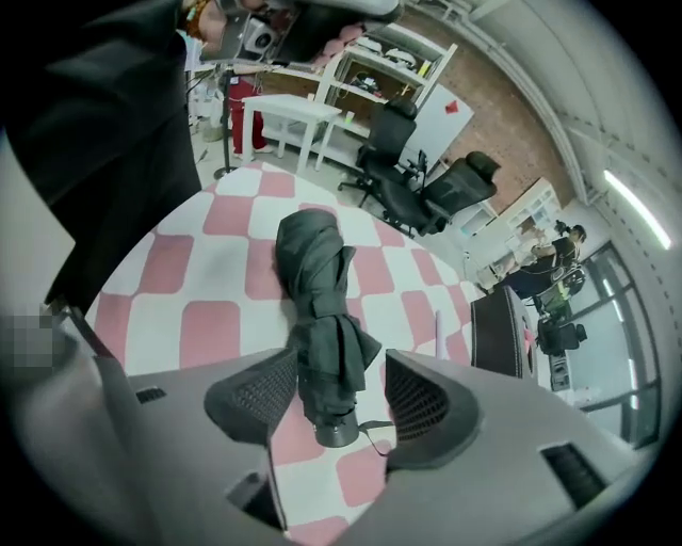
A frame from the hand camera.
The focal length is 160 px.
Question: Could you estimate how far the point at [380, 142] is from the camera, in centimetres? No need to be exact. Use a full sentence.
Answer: From where the picture was taken, the point at [380, 142] is about 141 cm away.

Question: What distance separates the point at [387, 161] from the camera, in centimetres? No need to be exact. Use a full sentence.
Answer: From the viewpoint of this photo, the point at [387, 161] is 160 cm away.

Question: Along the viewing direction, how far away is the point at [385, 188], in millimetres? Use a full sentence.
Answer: Looking through the camera, the point at [385, 188] is about 1240 mm away.

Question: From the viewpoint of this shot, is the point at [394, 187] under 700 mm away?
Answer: No

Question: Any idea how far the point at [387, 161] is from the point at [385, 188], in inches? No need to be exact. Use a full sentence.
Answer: Measured point to point, the point at [387, 161] and the point at [385, 188] are 27 in apart.

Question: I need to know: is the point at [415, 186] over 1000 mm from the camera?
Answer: Yes

